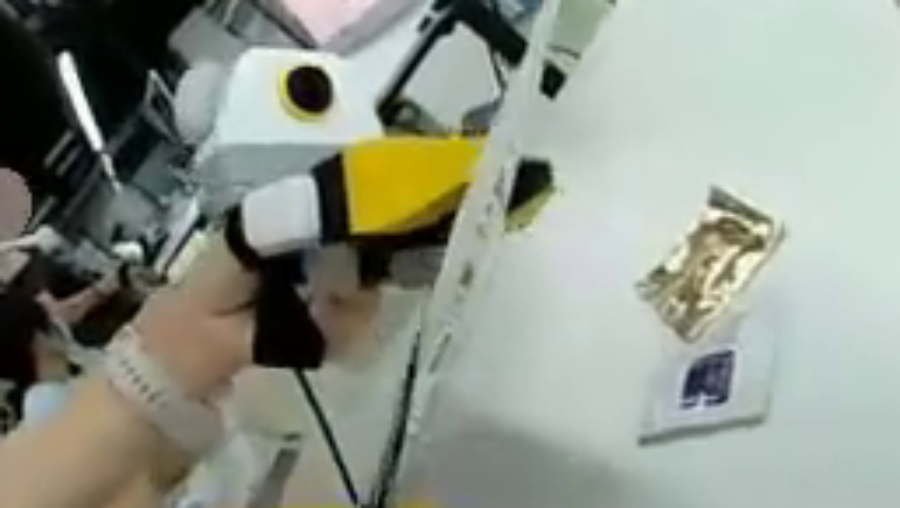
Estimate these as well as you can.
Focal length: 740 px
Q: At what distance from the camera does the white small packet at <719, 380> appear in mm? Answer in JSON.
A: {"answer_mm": 255}
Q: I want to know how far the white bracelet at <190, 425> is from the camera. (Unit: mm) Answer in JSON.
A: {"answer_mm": 343}
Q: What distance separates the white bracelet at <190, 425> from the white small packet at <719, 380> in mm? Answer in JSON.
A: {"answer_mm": 243}
